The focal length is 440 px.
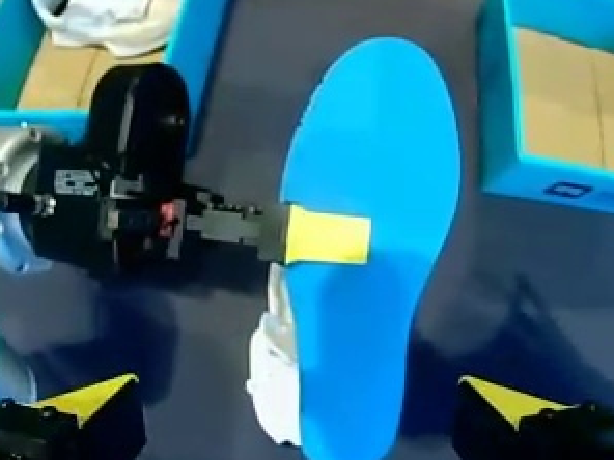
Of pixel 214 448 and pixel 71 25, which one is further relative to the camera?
pixel 71 25

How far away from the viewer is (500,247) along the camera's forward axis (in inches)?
21.68

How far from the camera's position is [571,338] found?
1.712 feet

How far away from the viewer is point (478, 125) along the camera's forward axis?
581 mm

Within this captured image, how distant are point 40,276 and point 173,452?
0.33 metres

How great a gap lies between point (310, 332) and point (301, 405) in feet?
0.16

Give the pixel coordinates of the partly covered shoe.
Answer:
[272, 369]

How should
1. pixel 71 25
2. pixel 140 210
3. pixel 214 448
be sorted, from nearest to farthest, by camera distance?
1. pixel 140 210
2. pixel 214 448
3. pixel 71 25

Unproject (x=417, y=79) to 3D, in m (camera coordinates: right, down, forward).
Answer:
(0.059, -0.079, 0.216)

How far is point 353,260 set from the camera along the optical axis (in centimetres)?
20.4

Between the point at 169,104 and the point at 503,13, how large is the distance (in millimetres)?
463

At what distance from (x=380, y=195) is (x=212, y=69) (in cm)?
50.1

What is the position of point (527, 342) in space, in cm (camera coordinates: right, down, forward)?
(30.0, 15.4, 52.6)

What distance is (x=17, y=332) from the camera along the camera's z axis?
22.40 inches

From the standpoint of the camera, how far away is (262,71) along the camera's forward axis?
0.61 meters

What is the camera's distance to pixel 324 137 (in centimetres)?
21.5

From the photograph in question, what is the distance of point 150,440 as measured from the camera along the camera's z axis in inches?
20.91

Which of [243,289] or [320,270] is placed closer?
[320,270]
